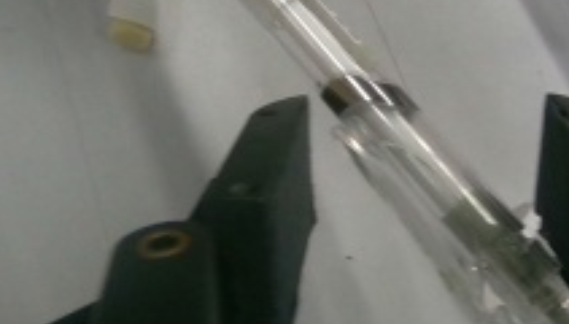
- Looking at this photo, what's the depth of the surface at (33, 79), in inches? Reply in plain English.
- In this image, the depth of the surface at (33, 79) is roughly 6.0 inches.
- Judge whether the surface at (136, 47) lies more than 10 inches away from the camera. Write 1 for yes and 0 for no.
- 0
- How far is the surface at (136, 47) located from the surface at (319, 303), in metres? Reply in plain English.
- The straight-line distance between the surface at (136, 47) and the surface at (319, 303) is 0.081 metres.
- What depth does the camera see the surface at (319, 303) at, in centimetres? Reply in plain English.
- The distance between the lens and the surface at (319, 303) is 15.0 centimetres.
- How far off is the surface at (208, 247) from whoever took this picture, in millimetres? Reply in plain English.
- The range from the camera to the surface at (208, 247) is 68 millimetres.
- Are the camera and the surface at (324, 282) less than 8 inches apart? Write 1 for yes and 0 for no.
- 1
